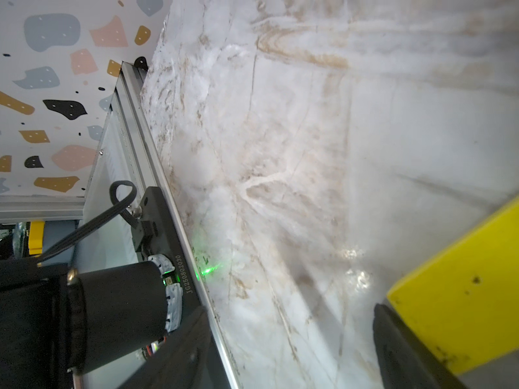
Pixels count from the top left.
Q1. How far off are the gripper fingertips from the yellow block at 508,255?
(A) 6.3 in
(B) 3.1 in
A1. B

